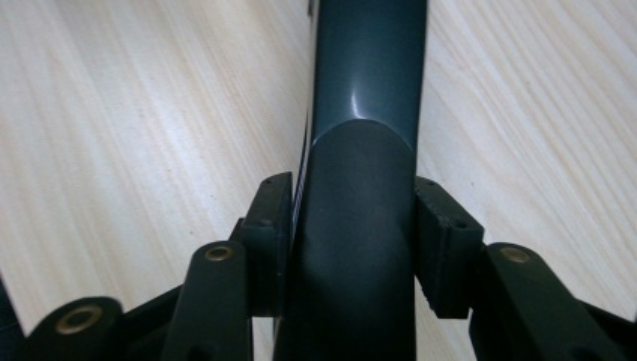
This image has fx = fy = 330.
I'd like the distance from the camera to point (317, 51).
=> 9.3cm.
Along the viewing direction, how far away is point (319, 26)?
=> 9.3cm.
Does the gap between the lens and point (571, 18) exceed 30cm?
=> No.
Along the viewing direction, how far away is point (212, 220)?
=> 17.2cm.
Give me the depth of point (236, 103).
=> 18.0cm.
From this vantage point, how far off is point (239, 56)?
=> 18.3cm.
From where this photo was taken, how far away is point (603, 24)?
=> 18.8cm.
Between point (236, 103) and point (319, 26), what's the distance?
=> 9.8cm.
